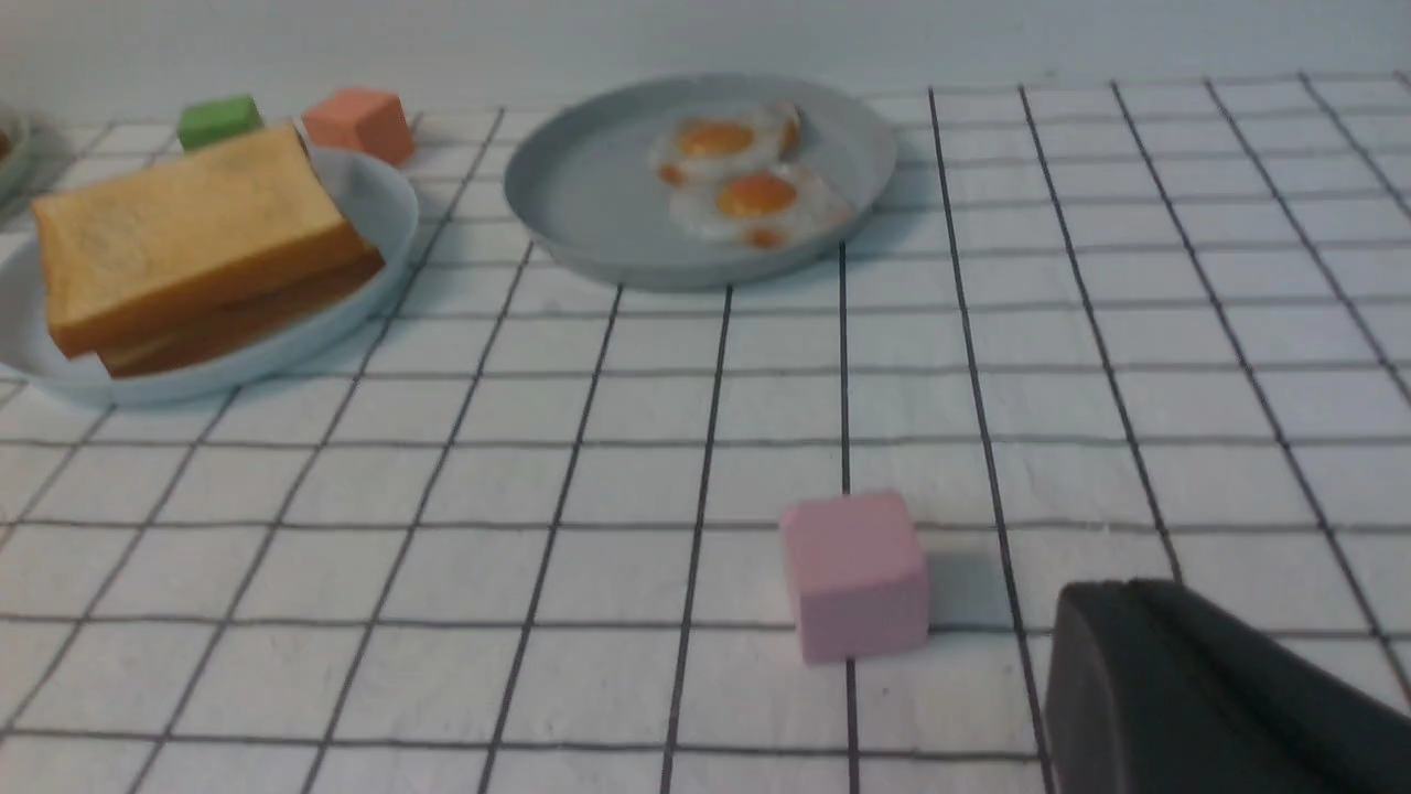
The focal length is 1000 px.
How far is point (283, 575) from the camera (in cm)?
32.4
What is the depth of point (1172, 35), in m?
0.53
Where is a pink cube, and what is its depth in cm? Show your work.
Position in the image: (854, 558)
Edges: (845, 497), (868, 654)
Span in pixels = sqrt((868 - 845)^2 + (654 - 497)^2) = 159 px
True span: about 4.4 cm
Depth = focal length * true span / span in pixels = 1000 * 4.4 / 159 = 27.7 cm
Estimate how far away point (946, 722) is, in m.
0.26
